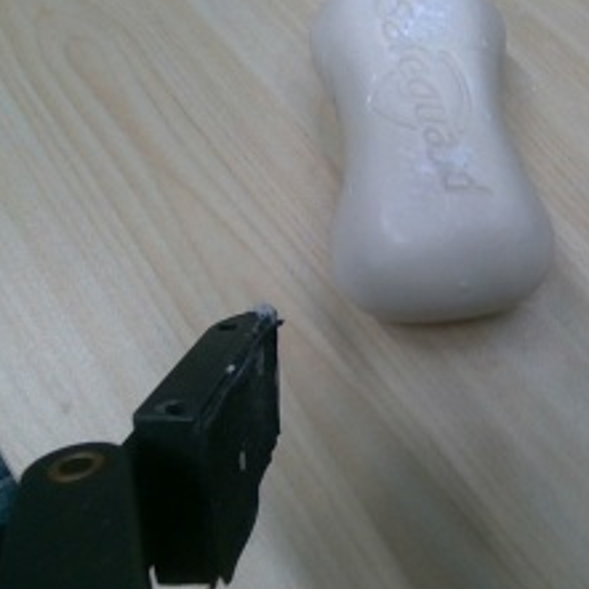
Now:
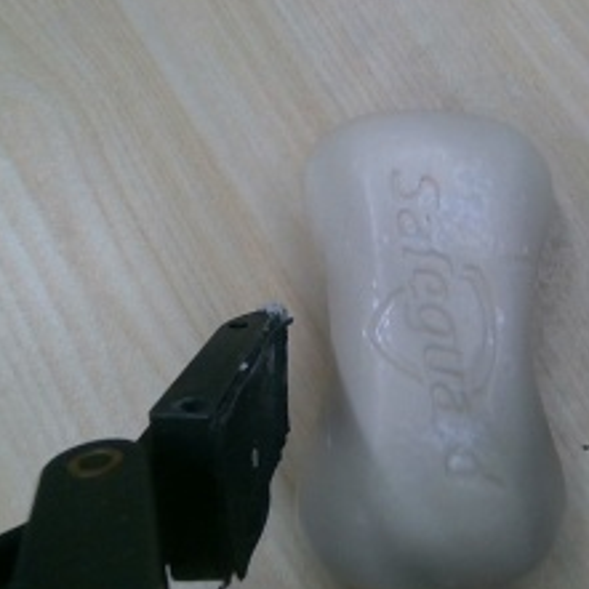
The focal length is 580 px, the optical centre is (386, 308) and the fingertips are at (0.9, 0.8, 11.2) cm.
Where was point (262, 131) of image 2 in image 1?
[272, 36]
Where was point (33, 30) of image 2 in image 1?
out of view
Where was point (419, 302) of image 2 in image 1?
[406, 79]
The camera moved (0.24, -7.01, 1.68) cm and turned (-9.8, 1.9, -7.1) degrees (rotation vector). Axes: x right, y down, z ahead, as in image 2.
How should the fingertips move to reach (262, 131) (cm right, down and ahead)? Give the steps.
Match in image 1: (272, 36)
Lens distortion: small
With the camera's turn undone = (272, 36) rotated by (9.8, -1.9, 7.1) degrees = (284, -115)
Disparity in y = -115 - 131 = -246 px
Pixels from centre = -115 - 308 = -423 px
Depth = (focal length * move down - pixels from centre * move ahead) / disparity = (580 * (-7.01) - (-423) * 1.68) / (-246) = (-4065.8 - (-710.64)) / (-246) = -3355.16 / (-246) = 13.6 cm
Right of the camera = (x - centre x) * depth / focal length = (262 - 386) * 13.6 / 580 = -2.9 cm
Down from the camera = (y - centre y) * depth / focal length = (131 - 308) * 13.6 / 580 = -4.2 cm
Offset = (right, down, depth) - fingertips = (-2.9, -4.2, 13.6) - (0.9, 0.8, 11.2) = (-3.8, -5.0, 2.4) cm
If I closed now, would that point be between the fingertips? no
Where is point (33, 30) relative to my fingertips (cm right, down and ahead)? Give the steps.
Match in image 1: out of view, so can't triangulate
Estimated depth ~ 13.4 cm
Right of the camera ~ -8.3 cm
Down from the camera ~ -6.5 cm
Offset = (right, down, depth) - fingertips = (-8.3, -6.5, 13.4) - (0.9, 0.8, 11.2) = (-9.2, -7.3, 2.2) cm
If I closed now, would that point be between the fingertips? no
